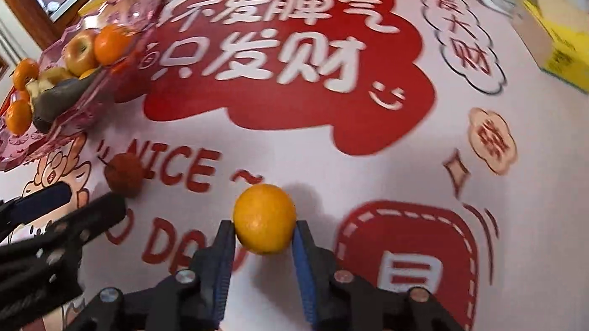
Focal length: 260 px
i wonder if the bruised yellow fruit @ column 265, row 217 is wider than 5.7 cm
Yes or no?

no

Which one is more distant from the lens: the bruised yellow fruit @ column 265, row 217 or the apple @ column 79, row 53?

the apple

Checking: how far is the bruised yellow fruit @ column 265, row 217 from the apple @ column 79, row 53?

29.2 cm

